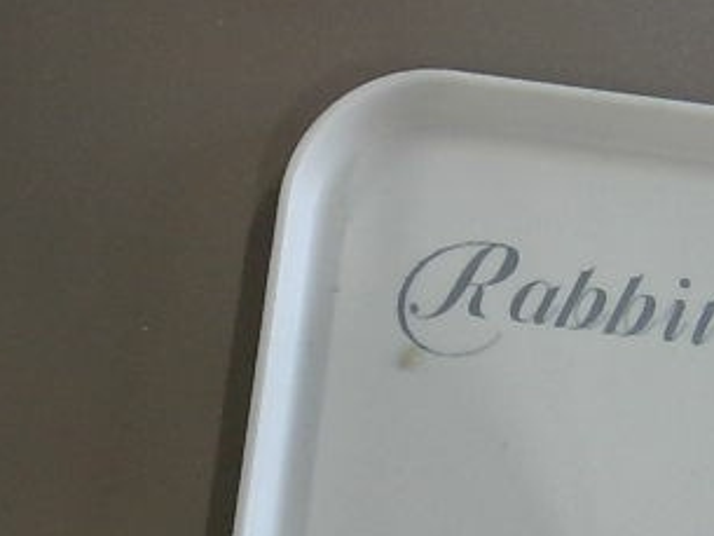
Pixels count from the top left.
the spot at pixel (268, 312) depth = 23.7 cm
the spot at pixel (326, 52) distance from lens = 25.9 cm
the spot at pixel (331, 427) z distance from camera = 24.2 cm
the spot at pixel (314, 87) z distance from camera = 25.8 cm
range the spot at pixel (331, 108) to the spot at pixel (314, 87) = 1.7 cm
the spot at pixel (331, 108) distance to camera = 24.3 cm
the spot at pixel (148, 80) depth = 25.6 cm
